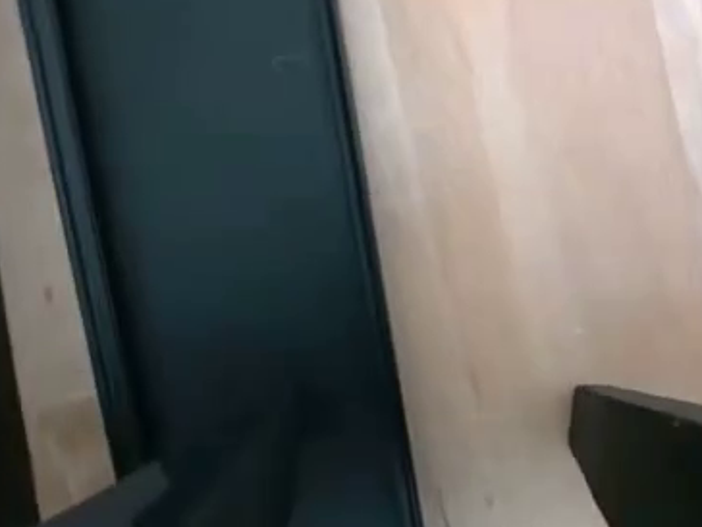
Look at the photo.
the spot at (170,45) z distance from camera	10.4 cm
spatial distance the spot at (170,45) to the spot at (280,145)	2.4 cm
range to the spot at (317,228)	10.4 cm
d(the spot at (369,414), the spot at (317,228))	3.3 cm
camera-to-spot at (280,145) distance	10.3 cm
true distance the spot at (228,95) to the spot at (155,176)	1.8 cm
